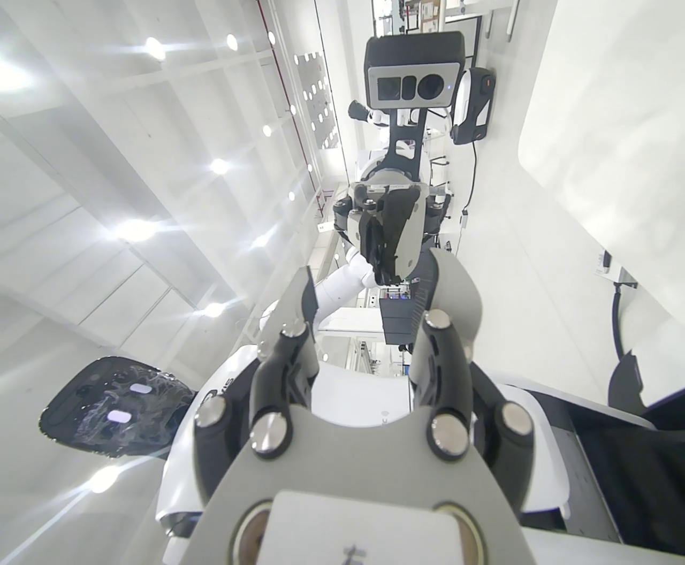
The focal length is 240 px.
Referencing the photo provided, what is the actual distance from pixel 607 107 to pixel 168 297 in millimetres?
5415

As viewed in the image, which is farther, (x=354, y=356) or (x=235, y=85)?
(x=354, y=356)

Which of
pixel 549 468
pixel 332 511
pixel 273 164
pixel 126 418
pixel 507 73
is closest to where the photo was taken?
pixel 332 511

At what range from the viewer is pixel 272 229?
6.079 m

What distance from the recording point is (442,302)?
9.2 centimetres

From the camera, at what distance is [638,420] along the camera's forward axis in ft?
1.642

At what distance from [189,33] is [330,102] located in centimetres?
318.5

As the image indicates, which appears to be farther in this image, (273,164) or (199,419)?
(273,164)

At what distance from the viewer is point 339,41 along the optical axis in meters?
5.445

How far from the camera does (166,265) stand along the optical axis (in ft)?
13.474

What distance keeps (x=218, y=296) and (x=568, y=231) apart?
550.9cm

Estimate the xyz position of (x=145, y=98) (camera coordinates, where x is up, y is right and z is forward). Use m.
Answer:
(2.548, -3.331, 3.649)

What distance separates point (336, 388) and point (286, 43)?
8.009 meters

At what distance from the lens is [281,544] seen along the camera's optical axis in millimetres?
44

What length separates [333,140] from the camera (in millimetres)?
7110

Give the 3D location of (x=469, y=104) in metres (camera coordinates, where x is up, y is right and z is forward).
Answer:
(1.632, 1.080, 2.427)

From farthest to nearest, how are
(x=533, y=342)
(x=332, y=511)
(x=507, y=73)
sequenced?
(x=507, y=73) → (x=533, y=342) → (x=332, y=511)

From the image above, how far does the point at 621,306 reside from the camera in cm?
101.5

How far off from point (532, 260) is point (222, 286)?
5.287m

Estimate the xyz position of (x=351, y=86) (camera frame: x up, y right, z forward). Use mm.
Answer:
(4473, -299, 5970)

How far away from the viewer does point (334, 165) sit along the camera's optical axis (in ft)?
24.903

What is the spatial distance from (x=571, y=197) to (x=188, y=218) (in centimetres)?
525.3

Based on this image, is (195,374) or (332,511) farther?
(195,374)
